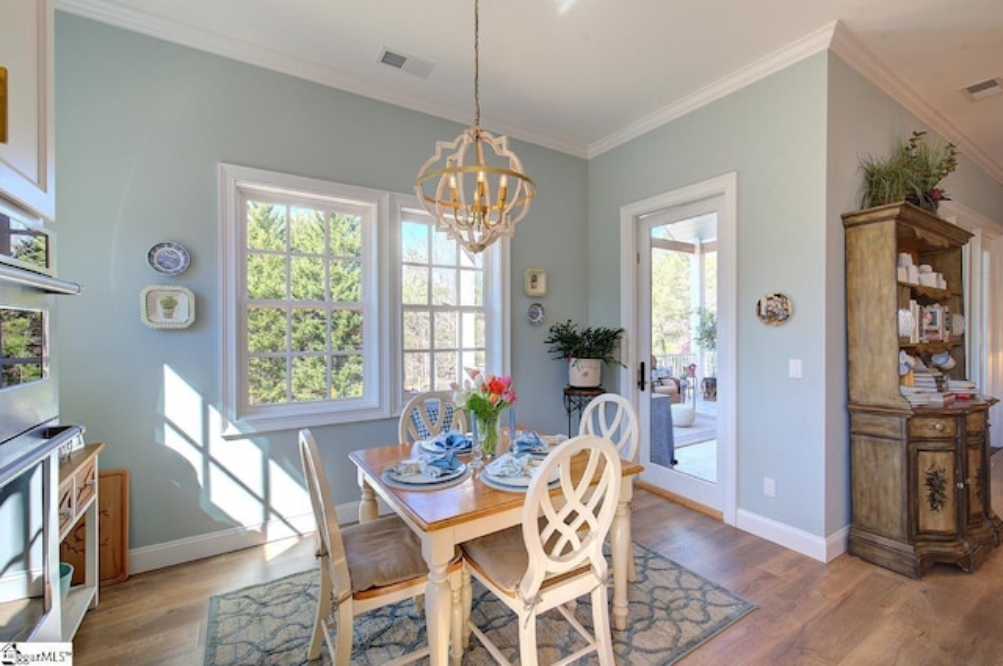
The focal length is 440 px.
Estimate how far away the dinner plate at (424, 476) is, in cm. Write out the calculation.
Edge pixels: (381, 478), (468, 474)
Real size ≈ 36.4 cm
Size in the image = √((468 − 381)² + (478 − 474)²) = 87 px
Depth = focal length × real size / size in the image = 440 × 36.4 / 87 = 184.1 cm
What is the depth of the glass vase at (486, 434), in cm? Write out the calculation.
Edge pixels: (488, 417), (490, 458)
Real size ≈ 19.6 cm
Size in the image = √((490 − 488)² + (458 − 417)²) = 41 px
Depth = focal length × real size / size in the image = 440 × 19.6 / 41 = 210.3 cm
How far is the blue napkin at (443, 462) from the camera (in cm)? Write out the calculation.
Edge pixels: (424, 467), (462, 463)
Real size ≈ 17.2 cm
Size in the image = √((462 − 424)² + (467 − 463)²) = 38 px
Depth = focal length × real size / size in the image = 440 × 17.2 / 38 = 199.2 cm
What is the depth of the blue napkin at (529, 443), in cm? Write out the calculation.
Edge pixels: (512, 443), (545, 445)
Real size ≈ 16.7 cm
Size in the image = √((545 − 512)² + (445 − 443)²) = 33 px
Depth = focal length × real size / size in the image = 440 × 16.7 / 33 = 222.7 cm
